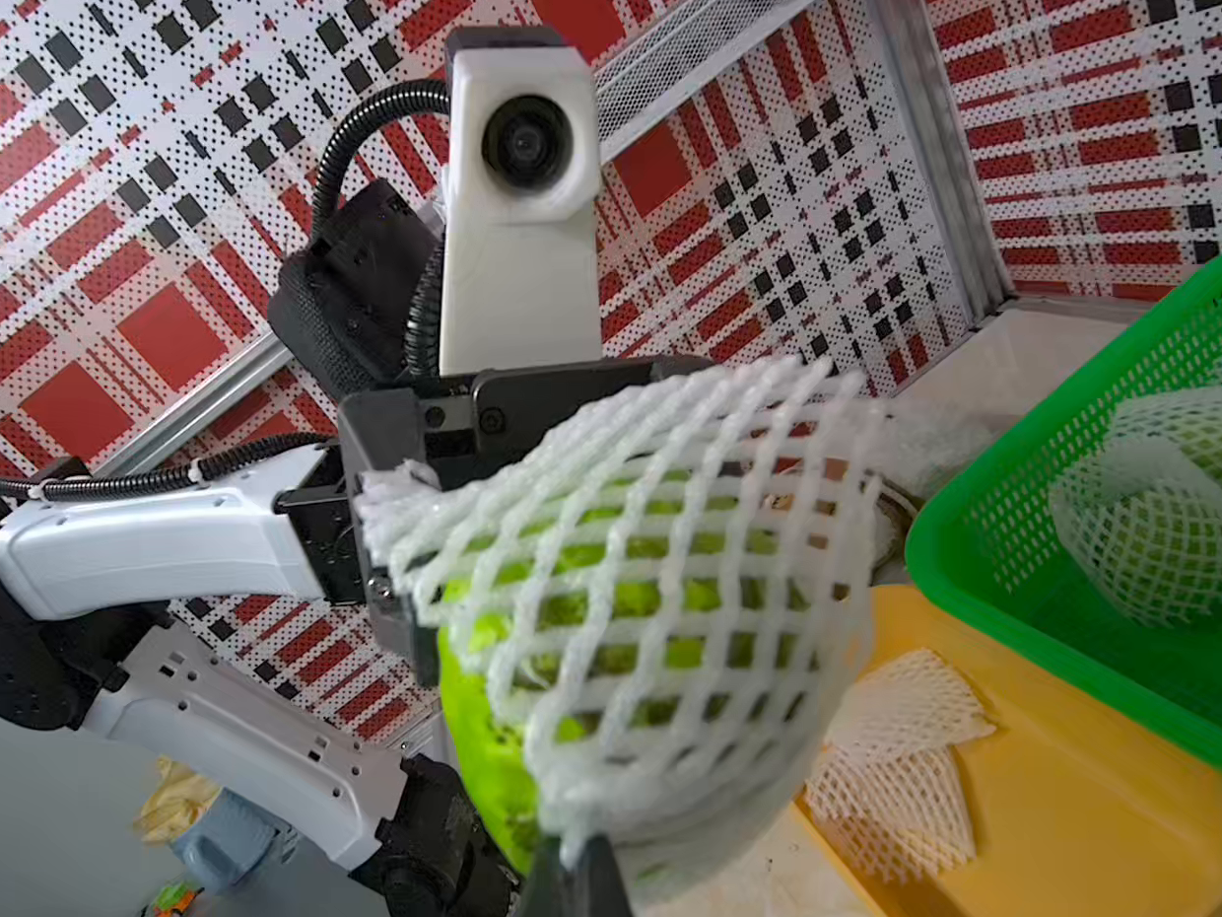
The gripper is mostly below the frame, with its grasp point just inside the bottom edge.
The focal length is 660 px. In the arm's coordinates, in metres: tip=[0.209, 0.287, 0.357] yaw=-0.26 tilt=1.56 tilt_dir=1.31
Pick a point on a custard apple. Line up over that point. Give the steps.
Custard apple: pixel (490, 745)
Spot straight below the gripper: below the image
Gap right in the image ≈ -0.001 m
Gap up in the image ≈ 0.008 m
Image right, in the arm's axes = (cos(yaw), sin(yaw)) = (cos(-0.26), sin(-0.26)) = (0.966, -0.257)
Image up, in the arm's axes = (-sin(yaw), cos(yaw)) = (0.257, 0.966)
Move = gap right × image right + gap up × image up = -0.001 × (0.966, -0.257) + 0.008 × (0.257, 0.966) = (0.001, 0.008) m
Target = tip + move = (0.209, 0.287) + (0.001, 0.008) = (0.210, 0.295) m
Length of the move = √(0.001² + 0.008²) = 0.008 m
Lined up to begin with (within 0.02 m)? 0.008 < 0.02, so yes
